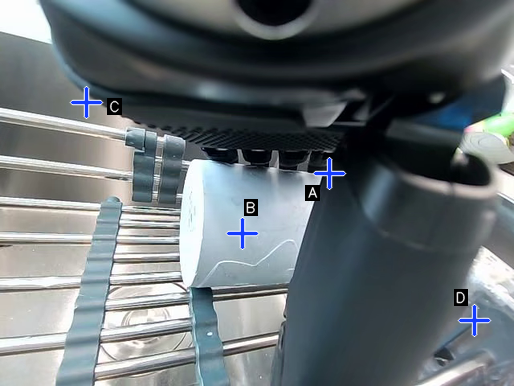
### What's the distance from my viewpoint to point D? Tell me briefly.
Point D is at a depth of 5.7 inches.

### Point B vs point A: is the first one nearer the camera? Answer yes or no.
no

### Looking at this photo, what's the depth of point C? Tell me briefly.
Point C appears at a camera distance of 10.2 inches.

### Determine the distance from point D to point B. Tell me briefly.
The segment joining point D and point B has a length of 6.2 inches.

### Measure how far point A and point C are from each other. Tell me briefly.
As the crow flies, point A to point C is 12.0 inches.

